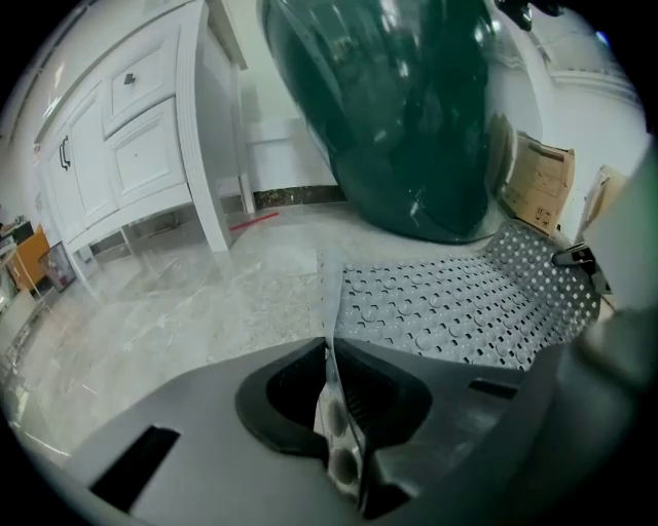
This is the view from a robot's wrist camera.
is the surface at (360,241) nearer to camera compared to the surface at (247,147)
yes
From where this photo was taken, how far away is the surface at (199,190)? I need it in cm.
29.1 cm
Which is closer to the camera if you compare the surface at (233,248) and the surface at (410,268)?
the surface at (410,268)
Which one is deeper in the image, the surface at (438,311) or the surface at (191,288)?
the surface at (191,288)
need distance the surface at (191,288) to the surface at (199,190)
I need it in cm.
23.1 cm
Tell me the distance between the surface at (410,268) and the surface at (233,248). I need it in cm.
45.0 cm
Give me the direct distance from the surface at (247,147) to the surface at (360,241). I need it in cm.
71.8 cm
